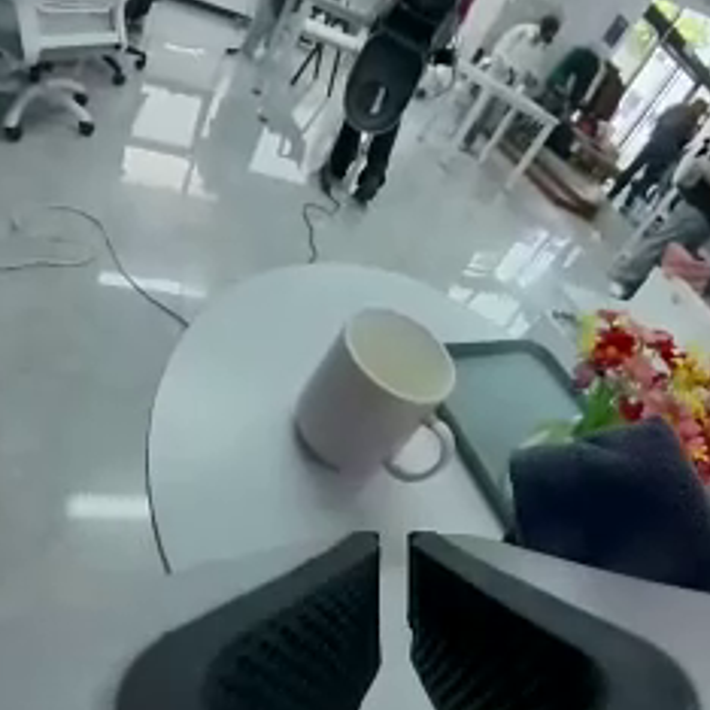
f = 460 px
Q: What's the camera's distance to the mug? Write "N/A" for anything that's not in the picture.
A: 26.9 centimeters
